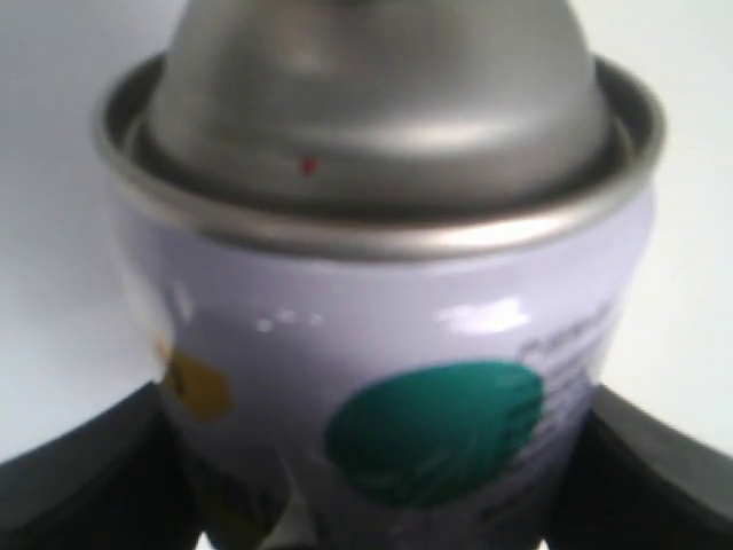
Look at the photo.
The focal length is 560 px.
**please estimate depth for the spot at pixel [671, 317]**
27 cm

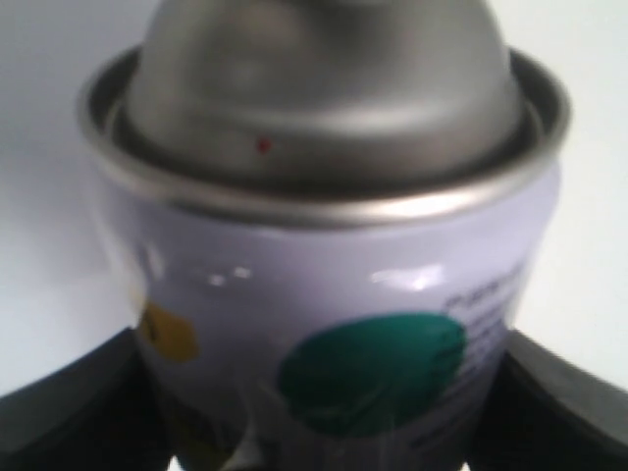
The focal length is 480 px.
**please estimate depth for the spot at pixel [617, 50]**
24 cm

